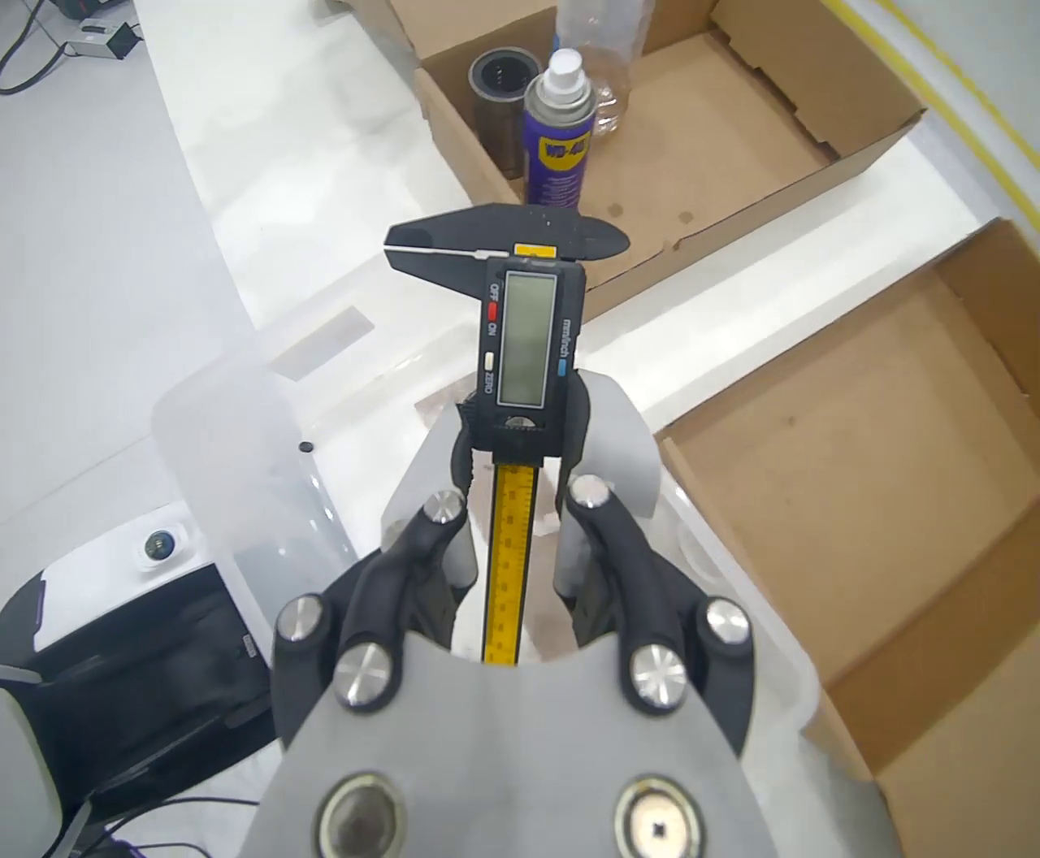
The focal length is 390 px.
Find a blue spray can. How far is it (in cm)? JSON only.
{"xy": [556, 138], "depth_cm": 22.8}
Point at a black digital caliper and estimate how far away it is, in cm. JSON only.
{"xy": [528, 342], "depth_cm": 12.2}
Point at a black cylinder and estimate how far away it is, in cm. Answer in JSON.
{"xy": [500, 98], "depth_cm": 24.9}
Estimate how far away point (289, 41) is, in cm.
35.6
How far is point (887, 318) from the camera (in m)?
0.292
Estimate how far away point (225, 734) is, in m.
0.612
